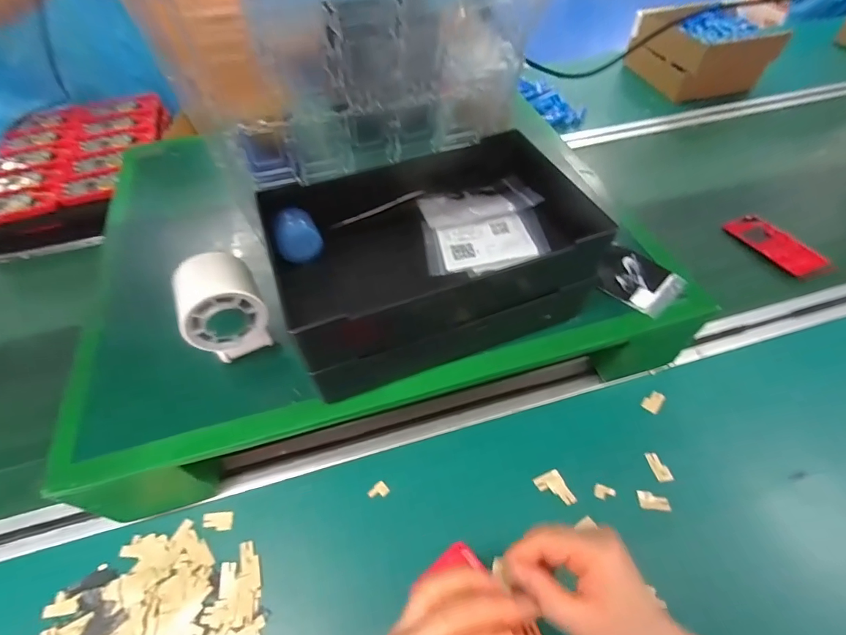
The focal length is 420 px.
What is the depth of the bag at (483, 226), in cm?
38.7
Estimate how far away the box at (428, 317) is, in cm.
40.0
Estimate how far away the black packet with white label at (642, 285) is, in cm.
43.6
